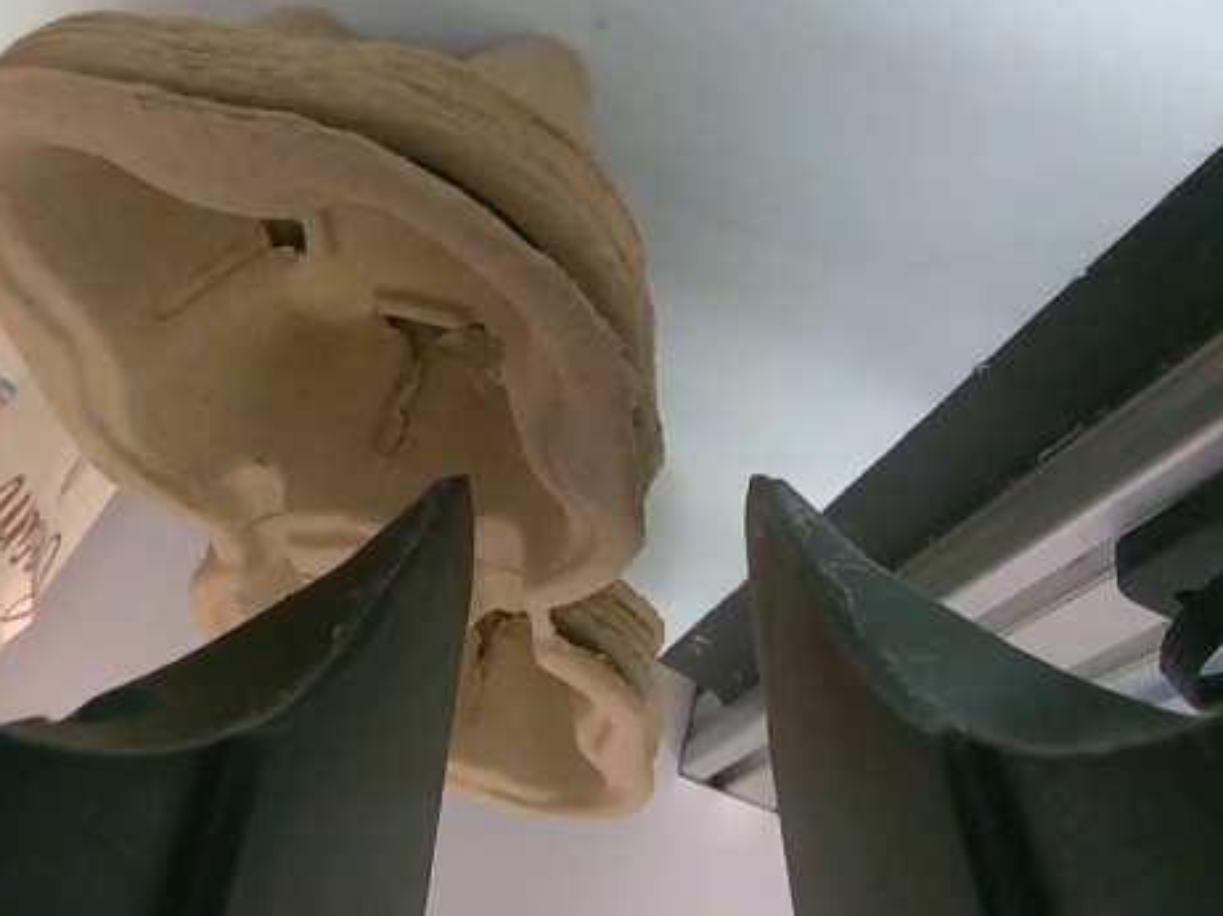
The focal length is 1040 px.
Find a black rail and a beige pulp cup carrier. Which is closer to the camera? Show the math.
Black rail: pixel (1142, 300), depth ≈ 19.8 cm
Beige pulp cup carrier: pixel (292, 274), depth ≈ 16.7 cm
Compare the depths: 16.7 < 19.8
Answer: beige pulp cup carrier
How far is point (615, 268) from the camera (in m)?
0.137
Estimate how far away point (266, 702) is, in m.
0.070
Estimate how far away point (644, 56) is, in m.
0.168
